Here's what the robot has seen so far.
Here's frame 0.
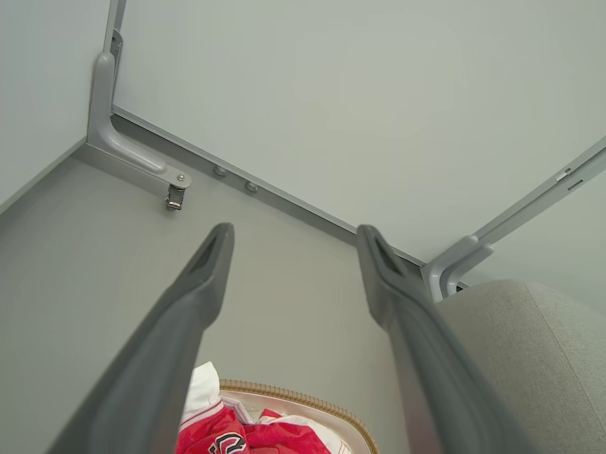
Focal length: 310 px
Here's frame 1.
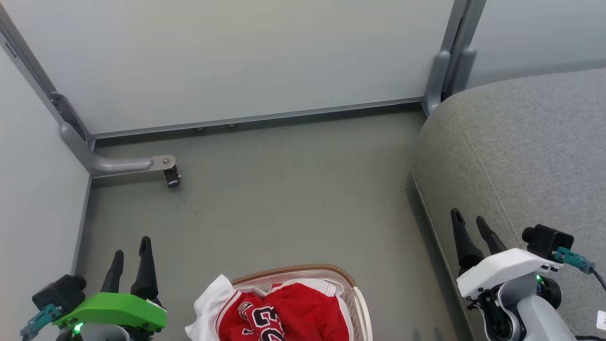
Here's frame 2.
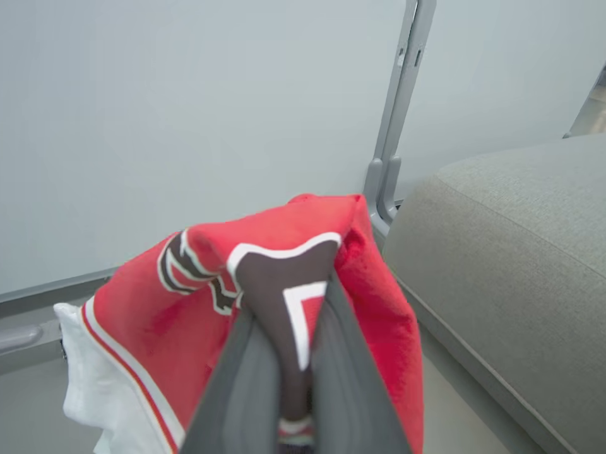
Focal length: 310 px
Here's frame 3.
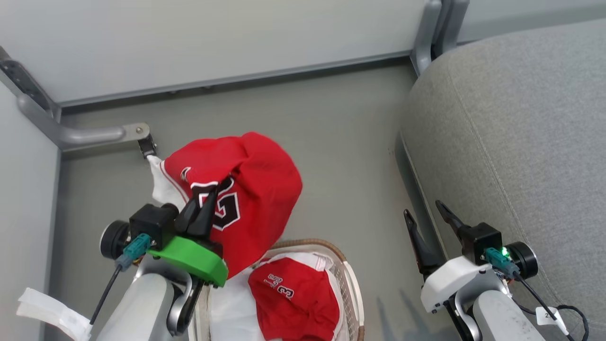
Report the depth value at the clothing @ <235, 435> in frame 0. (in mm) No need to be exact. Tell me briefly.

It's 326 mm away.

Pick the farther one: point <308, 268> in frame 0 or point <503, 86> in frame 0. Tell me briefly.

Point <308, 268> in frame 0 is deeper.

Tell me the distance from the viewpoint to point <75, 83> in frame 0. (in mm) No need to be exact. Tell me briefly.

It's about 486 mm away.

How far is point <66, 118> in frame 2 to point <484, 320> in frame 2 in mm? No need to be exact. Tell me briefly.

Looks like 773 mm.

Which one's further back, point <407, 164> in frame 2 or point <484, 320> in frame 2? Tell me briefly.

Point <407, 164> in frame 2 lies farther out.

